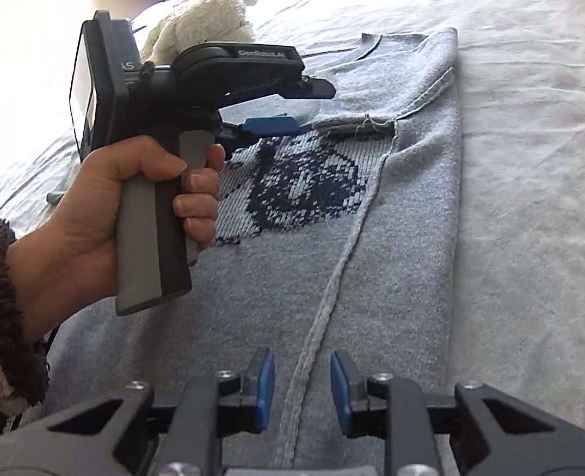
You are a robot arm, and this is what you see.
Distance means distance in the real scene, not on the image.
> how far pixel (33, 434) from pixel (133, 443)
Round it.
My estimate is 2cm.
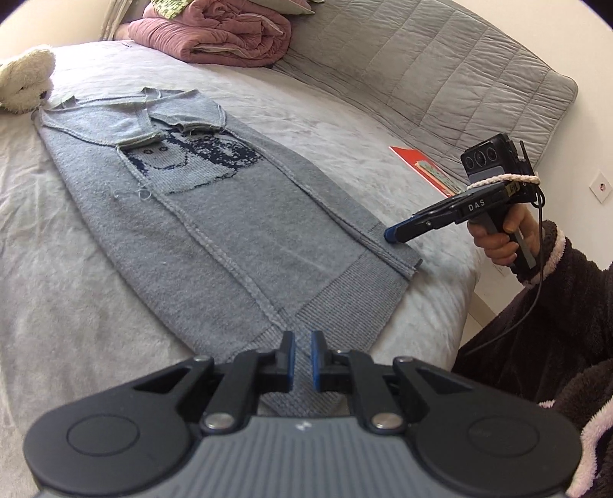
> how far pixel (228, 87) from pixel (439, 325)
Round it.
My estimate is 68cm.
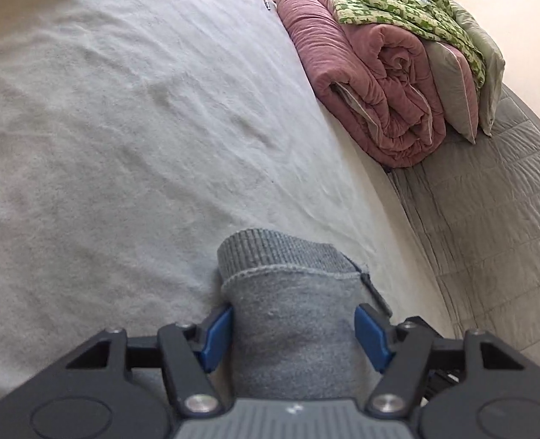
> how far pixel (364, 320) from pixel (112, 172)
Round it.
My estimate is 13cm.
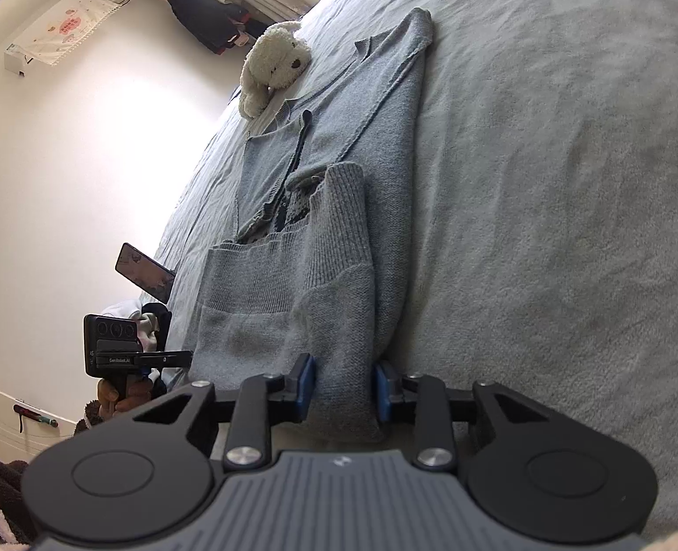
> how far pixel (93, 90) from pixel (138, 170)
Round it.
My estimate is 73cm.
